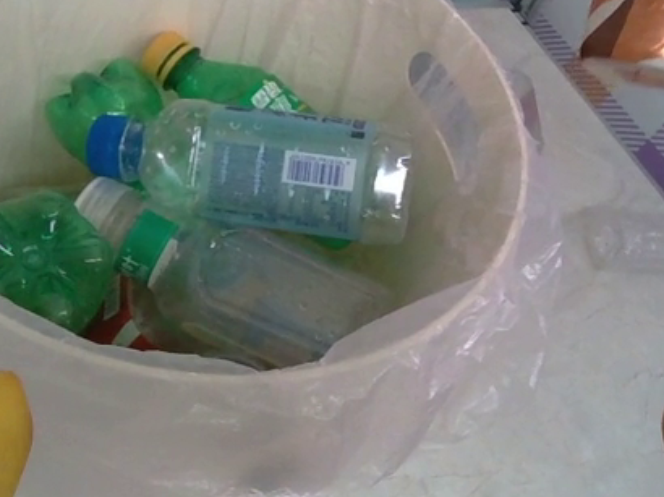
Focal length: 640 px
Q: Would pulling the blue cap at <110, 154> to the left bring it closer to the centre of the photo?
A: No
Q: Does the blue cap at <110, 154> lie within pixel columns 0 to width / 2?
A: Yes
